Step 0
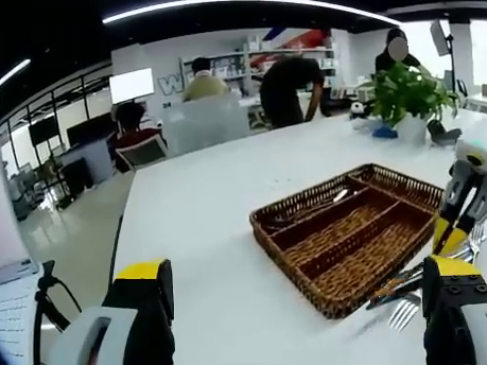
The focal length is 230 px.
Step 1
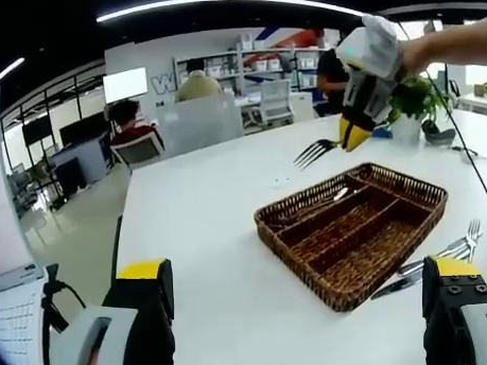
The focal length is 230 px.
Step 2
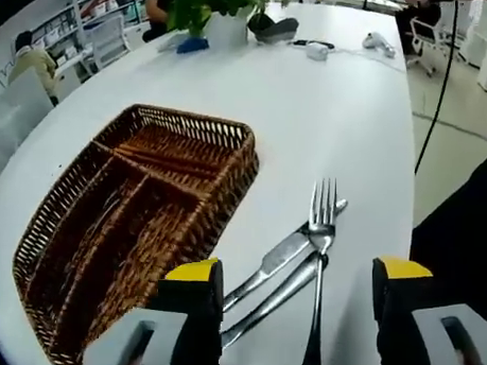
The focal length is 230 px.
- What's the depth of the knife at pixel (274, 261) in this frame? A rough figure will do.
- 19 centimeters
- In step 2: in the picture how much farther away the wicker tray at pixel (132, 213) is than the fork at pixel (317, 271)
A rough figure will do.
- 4 centimeters
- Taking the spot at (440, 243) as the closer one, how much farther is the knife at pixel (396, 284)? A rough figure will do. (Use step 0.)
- 5 centimeters
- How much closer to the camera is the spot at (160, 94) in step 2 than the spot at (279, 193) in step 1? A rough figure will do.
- 13 centimeters
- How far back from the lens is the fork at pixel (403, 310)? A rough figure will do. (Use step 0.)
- 20 centimeters
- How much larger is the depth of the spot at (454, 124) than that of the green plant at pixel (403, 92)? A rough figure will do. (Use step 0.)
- 20 centimeters
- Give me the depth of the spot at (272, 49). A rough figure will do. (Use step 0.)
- 488 centimeters
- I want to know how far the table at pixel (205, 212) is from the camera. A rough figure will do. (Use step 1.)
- 55 centimeters
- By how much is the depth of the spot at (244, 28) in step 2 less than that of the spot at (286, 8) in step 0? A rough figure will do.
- 352 centimeters
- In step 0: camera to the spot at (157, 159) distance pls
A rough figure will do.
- 190 centimeters
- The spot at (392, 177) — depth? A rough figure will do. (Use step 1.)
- 46 centimeters
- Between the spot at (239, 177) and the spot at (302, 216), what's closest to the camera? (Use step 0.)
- the spot at (302, 216)
